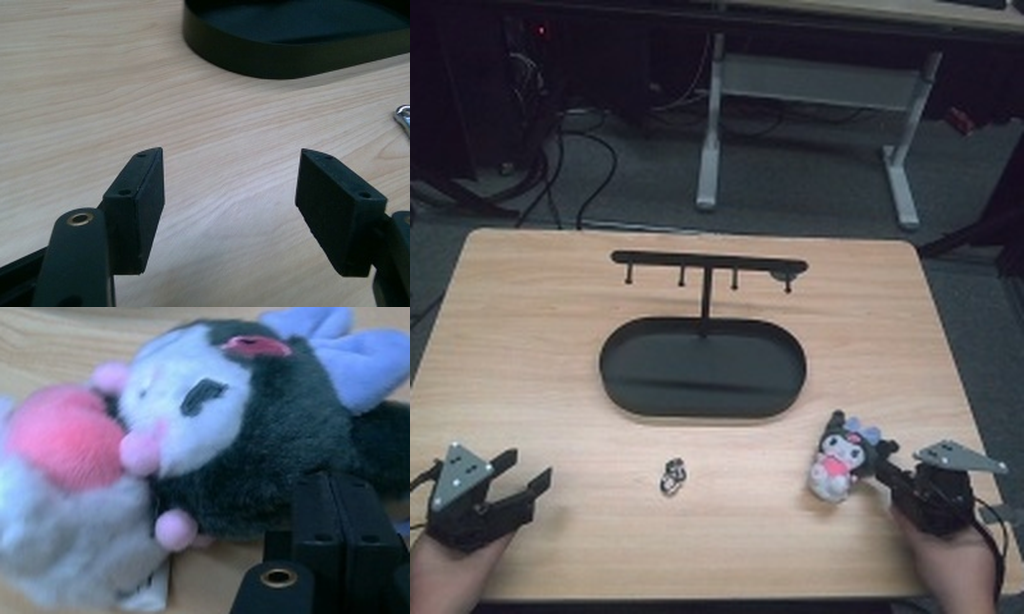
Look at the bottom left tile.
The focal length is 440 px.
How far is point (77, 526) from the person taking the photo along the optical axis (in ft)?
0.35

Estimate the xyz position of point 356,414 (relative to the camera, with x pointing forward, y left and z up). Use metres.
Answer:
(0.101, -0.036, 0.011)

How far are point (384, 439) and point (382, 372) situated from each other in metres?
0.02

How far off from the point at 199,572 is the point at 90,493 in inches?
1.66

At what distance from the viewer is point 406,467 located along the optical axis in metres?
0.09

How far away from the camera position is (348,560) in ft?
0.23

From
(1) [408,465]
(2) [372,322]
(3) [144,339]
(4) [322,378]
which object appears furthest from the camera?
(3) [144,339]

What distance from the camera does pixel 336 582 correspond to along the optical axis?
0.233 ft

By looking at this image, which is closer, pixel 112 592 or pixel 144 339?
pixel 112 592

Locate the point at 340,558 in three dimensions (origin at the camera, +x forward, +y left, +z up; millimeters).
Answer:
(71, -23, -17)

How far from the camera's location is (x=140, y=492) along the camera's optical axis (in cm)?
11.2

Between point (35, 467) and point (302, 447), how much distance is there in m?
0.06

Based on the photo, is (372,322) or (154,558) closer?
(154,558)

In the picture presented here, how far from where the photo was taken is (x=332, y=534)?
72 millimetres

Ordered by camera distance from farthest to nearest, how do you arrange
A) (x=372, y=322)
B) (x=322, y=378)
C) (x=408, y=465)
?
(x=372, y=322) → (x=322, y=378) → (x=408, y=465)

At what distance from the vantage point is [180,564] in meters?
0.13

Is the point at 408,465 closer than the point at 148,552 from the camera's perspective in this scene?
Yes

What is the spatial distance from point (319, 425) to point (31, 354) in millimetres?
156

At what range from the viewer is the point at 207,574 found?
129mm

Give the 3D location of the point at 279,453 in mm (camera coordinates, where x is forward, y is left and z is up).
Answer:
(99, -17, 2)

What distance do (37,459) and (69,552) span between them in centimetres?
2.2

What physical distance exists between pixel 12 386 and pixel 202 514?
125 millimetres

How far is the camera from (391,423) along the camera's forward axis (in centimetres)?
9.6
